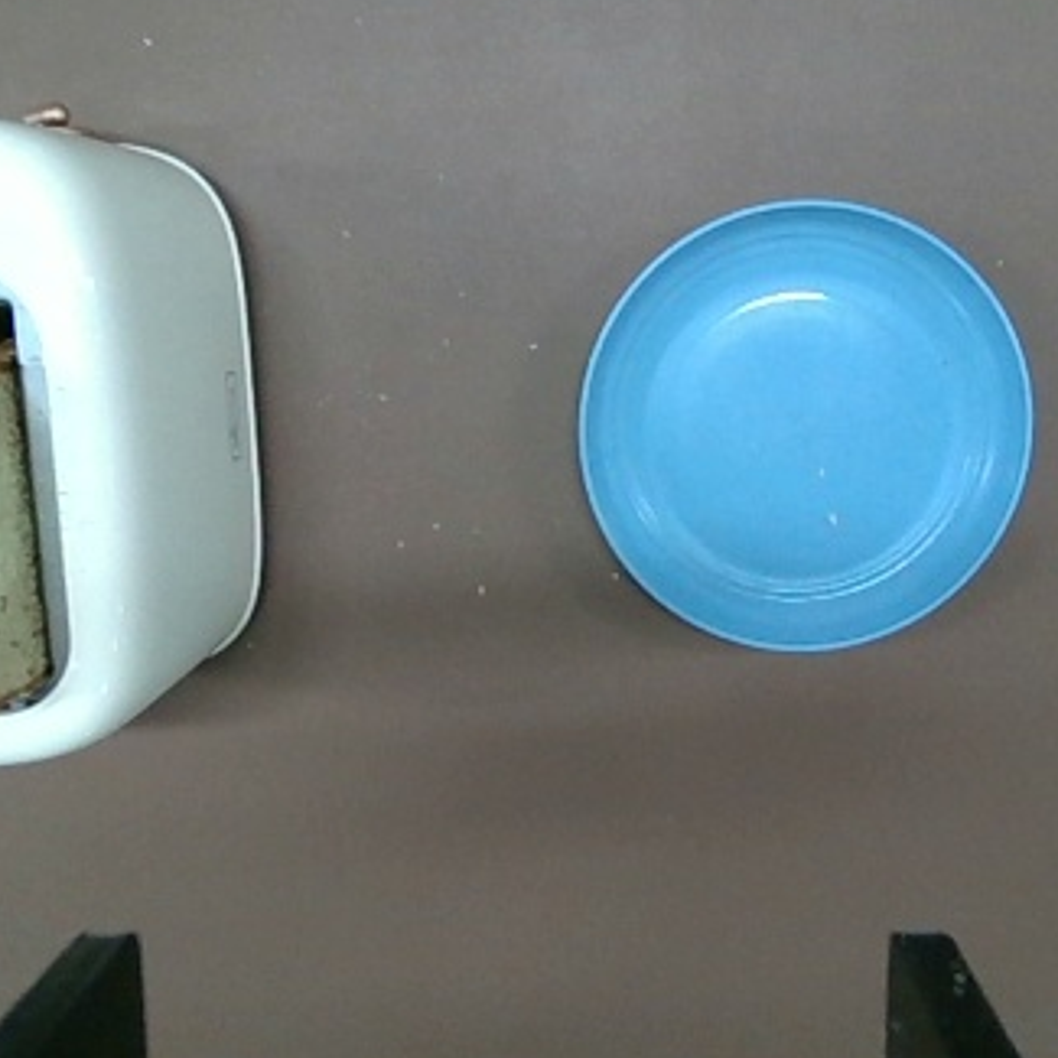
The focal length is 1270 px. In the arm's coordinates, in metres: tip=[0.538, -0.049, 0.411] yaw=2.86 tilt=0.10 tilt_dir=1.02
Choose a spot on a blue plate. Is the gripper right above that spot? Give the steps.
Blue plate: pixel (808, 379)
Where the gripper would land: (599, 462)
Offset right in the picture ≈ 0.095 m
Offset up in the picture ≈ 0.033 m
Picture right, in the arm's axes = (cos(yaw), sin(yaw)) = (cos(2.86), sin(2.86)) = (-0.961, 0.278)
Picture up, in the arm's axes = (-sin(yaw), cos(yaw)) = (-0.278, -0.961)
Move = offset right · picture right + offset up · picture up = 0.095 · (-0.961, 0.278) + 0.033 · (-0.278, -0.961) = (-0.100, -0.005) m
New position = tip + move = (0.538, -0.049) + (-0.100, -0.005) = (0.438, -0.054) m
Distance to move = √((-0.100)² + (-0.005)²) = 0.100 m
Lined up (within 0.02 m)? 0.100 ≥ 0.02, so no
